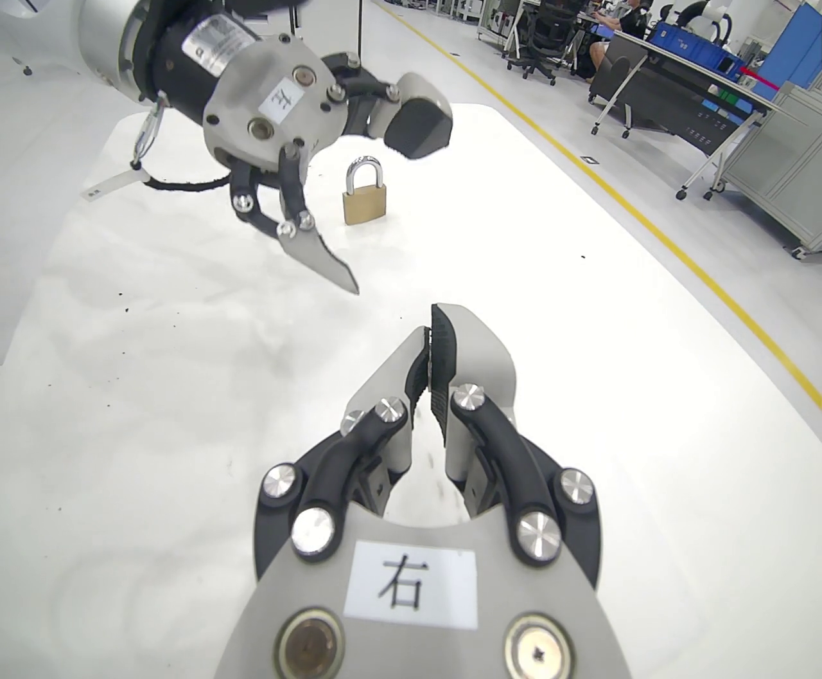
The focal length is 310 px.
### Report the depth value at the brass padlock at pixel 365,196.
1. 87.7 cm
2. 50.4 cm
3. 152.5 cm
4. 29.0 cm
4

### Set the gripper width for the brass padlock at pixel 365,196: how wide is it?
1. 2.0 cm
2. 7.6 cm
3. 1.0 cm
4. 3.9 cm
4

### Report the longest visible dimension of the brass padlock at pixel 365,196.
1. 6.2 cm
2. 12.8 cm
1

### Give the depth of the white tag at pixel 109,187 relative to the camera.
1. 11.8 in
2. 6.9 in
1

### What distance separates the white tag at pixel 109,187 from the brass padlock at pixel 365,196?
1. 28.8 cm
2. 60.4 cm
1

